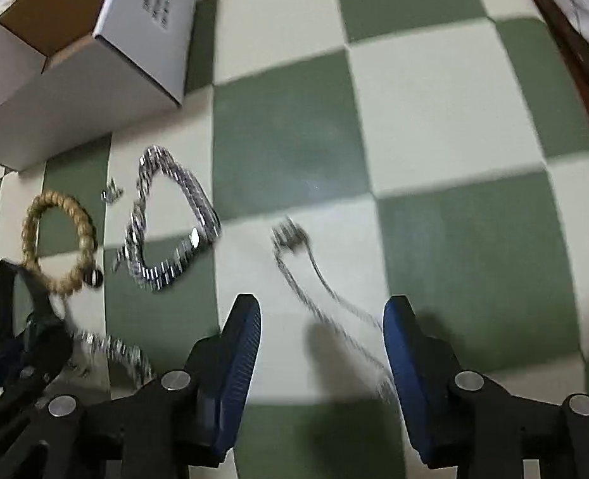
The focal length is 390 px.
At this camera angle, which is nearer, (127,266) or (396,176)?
(396,176)

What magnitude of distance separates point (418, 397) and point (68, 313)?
210 millimetres

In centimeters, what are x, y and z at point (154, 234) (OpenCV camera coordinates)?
(-7.2, -0.2, 19.2)

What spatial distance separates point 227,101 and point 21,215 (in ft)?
0.62

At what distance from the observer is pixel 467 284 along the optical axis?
138 millimetres

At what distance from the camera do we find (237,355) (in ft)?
0.30

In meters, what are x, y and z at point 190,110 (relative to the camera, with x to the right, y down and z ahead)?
(-0.057, -0.069, 0.199)

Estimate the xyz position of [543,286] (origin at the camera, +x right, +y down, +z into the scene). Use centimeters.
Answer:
(9.4, 2.0, 12.7)

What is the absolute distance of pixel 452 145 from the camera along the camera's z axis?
0.15 m

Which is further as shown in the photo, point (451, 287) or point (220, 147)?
point (220, 147)

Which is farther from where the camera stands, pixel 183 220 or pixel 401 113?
pixel 183 220

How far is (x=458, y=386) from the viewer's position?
0.234 feet

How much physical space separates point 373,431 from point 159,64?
7.80 inches

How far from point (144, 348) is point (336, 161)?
13.0 centimetres

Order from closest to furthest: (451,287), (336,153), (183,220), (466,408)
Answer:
1. (466,408)
2. (451,287)
3. (336,153)
4. (183,220)

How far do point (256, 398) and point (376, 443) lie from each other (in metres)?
0.05

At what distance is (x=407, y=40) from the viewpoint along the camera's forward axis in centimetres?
16.4

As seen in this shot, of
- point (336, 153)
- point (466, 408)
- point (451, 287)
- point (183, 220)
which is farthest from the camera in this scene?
point (183, 220)

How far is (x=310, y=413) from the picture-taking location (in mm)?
149

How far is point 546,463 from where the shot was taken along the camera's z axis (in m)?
0.06

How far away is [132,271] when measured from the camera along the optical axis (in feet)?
0.63

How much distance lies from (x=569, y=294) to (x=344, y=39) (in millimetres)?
156

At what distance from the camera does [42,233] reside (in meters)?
0.23
